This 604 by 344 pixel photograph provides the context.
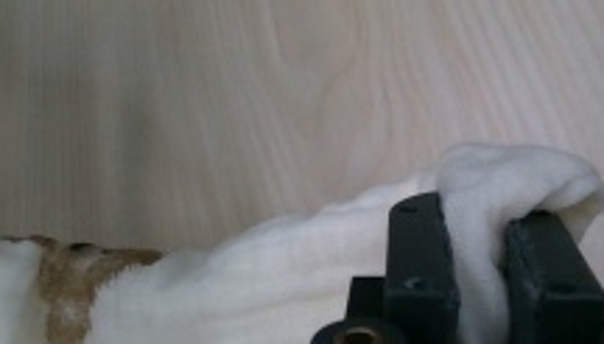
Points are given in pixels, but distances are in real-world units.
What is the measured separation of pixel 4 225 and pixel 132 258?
114 millimetres

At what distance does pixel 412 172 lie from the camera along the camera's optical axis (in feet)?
0.604

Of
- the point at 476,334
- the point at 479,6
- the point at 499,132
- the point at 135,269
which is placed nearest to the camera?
the point at 476,334

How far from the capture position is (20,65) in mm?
236

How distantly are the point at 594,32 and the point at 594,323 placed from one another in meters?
0.159

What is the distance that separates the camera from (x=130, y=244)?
0.628 feet

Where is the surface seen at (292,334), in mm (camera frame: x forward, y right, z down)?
(92, -1, 24)

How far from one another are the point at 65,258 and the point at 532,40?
6.24 inches

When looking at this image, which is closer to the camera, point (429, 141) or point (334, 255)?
point (334, 255)

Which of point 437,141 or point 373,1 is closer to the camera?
point 437,141

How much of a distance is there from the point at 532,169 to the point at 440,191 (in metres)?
0.015

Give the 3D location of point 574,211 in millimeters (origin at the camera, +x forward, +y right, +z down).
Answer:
(92, 44, 6)

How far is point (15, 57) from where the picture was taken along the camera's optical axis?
238 mm

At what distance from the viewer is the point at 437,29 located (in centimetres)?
20.9

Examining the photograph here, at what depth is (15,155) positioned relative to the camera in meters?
0.216

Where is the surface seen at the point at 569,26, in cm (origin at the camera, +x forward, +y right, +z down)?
(19.9, 9.2, -5.0)

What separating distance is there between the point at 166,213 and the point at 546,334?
0.144 m

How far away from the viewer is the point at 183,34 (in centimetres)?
22.8

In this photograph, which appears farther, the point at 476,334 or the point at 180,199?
the point at 180,199

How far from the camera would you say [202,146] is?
0.668 feet

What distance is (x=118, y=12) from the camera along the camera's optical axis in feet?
0.787

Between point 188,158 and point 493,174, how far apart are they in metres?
0.128

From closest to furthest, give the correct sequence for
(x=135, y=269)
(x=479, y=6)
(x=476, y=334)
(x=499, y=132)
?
1. (x=476, y=334)
2. (x=135, y=269)
3. (x=499, y=132)
4. (x=479, y=6)
